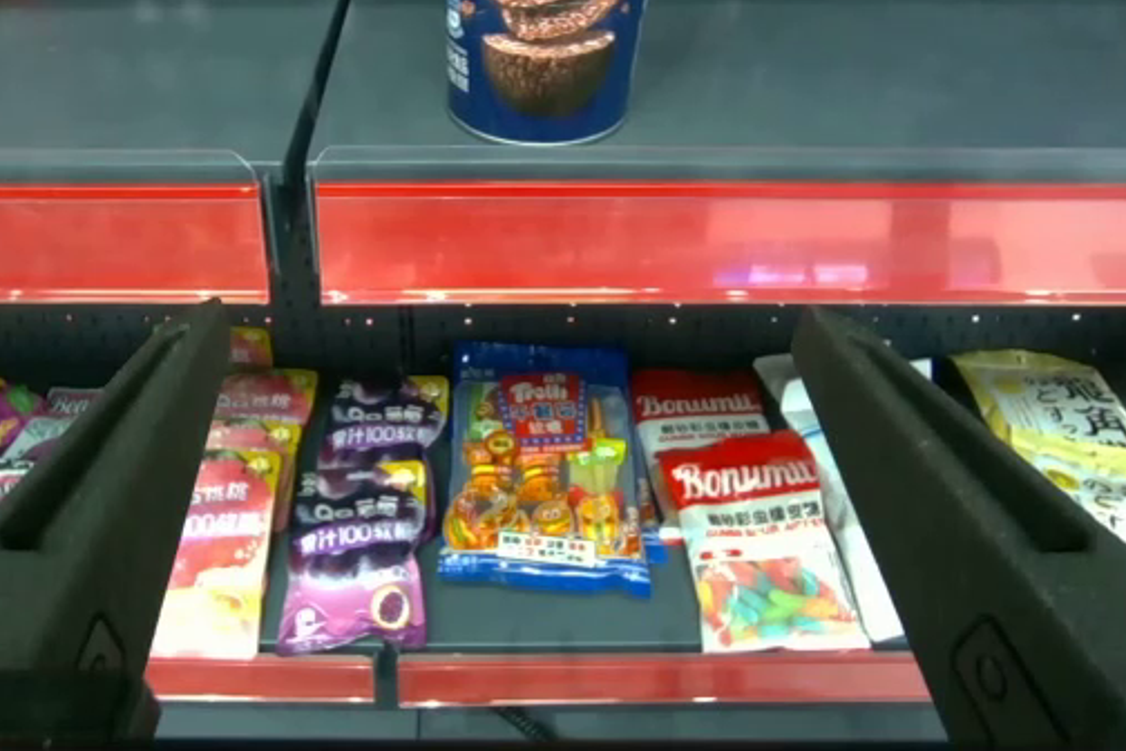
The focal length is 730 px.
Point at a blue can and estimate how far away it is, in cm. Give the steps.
Position in the image: (544, 1)
Opposite edges: (447, 45), (635, 45)
Size in pixels = 635 − 447 = 188 px
Physical size ≈ 6.7 cm
Distance = focal length × physical size ÷ size in pixels = 730 × 6.7 ÷ 188 = 26.0 cm
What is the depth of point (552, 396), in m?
0.644
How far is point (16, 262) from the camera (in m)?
0.300
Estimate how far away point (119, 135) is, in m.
0.291
